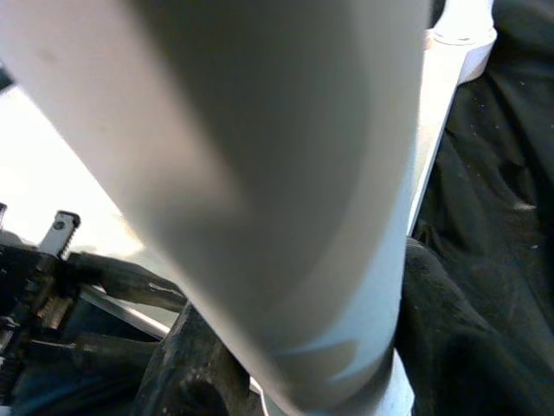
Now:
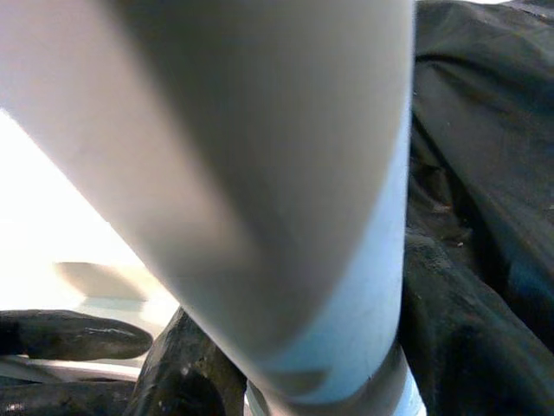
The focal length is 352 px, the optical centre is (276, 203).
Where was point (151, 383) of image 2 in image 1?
on the gripper
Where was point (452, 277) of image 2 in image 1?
on the gripper
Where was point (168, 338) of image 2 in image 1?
on the gripper
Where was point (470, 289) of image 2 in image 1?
on the gripper
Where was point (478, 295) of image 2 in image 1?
on the gripper
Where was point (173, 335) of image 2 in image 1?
on the gripper
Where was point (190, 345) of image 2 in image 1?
on the gripper
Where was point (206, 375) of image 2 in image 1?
on the gripper
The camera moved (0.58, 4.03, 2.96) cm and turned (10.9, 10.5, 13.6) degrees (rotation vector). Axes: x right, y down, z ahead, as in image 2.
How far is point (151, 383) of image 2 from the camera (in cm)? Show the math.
Match in image 1: it moves with the camera, so can't triangulate
Depth ≈ 5.8 cm
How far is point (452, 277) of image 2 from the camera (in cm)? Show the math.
Match in image 1: it moves with the camera, so can't triangulate
Depth ≈ 6.3 cm
